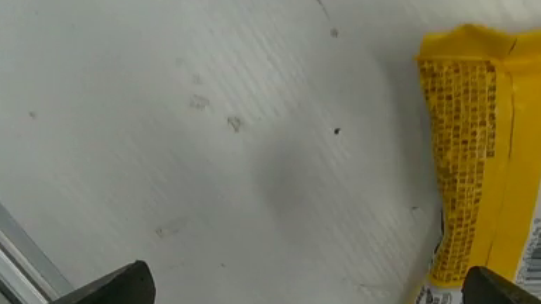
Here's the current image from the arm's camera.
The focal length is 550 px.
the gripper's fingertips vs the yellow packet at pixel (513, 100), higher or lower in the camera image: lower
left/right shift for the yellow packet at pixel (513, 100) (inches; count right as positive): 2.3
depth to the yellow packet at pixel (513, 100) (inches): 6.2
